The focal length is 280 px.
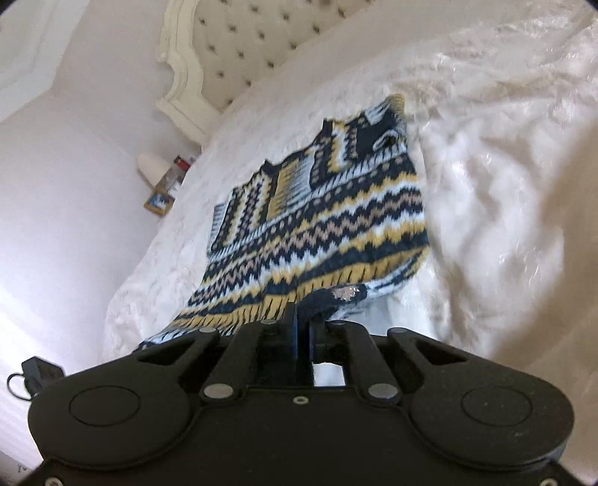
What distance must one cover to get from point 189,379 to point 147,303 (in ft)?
2.22

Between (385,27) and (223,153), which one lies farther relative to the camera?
(223,153)

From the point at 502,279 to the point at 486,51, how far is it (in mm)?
383

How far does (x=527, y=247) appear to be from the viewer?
0.14m

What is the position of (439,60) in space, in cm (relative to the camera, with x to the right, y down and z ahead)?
(22.9, -31.7, 35.0)

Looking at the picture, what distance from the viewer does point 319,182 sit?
36.9 centimetres

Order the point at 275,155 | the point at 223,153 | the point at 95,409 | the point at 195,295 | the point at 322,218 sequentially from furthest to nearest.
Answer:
the point at 223,153 → the point at 275,155 → the point at 195,295 → the point at 322,218 → the point at 95,409

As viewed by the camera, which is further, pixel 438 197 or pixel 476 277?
pixel 438 197

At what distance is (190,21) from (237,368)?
1.64 metres

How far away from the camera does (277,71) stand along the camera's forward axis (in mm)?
1112

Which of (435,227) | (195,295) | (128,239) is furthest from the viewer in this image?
(128,239)

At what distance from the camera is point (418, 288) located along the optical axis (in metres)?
0.19

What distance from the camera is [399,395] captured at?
2.14 inches

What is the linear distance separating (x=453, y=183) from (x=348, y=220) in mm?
108

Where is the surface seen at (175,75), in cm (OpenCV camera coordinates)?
(-72.9, -98.2, 123.8)

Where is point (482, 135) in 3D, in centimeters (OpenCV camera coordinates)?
(17.5, -11.1, 21.7)

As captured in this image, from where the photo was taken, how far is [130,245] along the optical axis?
59.78 inches

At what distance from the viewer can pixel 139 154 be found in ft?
5.48

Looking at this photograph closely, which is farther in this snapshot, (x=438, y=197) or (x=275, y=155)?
(x=275, y=155)

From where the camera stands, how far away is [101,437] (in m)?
0.03

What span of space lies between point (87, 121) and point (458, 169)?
231.0cm

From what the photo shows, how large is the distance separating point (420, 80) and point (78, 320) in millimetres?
1673

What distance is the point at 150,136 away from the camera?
157.7 cm
